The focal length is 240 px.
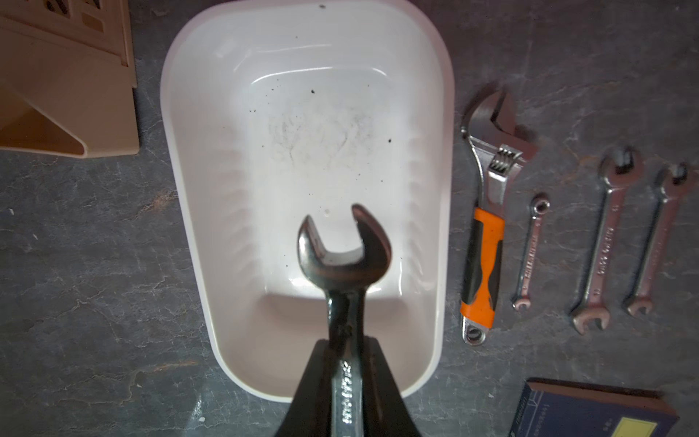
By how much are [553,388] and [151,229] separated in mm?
423

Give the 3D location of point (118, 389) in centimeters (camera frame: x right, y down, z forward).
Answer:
(-26.7, 19.2, 28.8)

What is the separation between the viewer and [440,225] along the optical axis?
0.494 ft

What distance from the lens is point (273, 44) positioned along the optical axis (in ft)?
0.537

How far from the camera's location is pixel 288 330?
0.774 ft

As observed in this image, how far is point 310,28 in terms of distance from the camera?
148 millimetres

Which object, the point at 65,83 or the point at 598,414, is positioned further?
the point at 598,414

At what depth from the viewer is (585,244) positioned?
213mm

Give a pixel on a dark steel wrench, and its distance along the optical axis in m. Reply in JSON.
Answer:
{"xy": [346, 256], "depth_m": 0.087}

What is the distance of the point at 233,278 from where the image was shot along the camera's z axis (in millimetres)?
200

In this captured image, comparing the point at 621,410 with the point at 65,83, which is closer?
the point at 65,83

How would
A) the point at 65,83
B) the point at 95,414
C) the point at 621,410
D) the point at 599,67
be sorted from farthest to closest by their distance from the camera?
the point at 95,414 > the point at 621,410 > the point at 599,67 > the point at 65,83

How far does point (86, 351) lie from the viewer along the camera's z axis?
278 mm

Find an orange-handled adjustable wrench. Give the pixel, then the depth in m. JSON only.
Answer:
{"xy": [487, 227], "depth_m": 0.203}

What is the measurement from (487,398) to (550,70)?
292 mm

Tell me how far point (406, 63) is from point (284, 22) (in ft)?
0.252

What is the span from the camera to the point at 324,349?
0.278ft

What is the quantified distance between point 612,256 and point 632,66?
0.141m

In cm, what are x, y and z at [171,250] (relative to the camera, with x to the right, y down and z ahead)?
(-17.1, 3.3, 24.2)
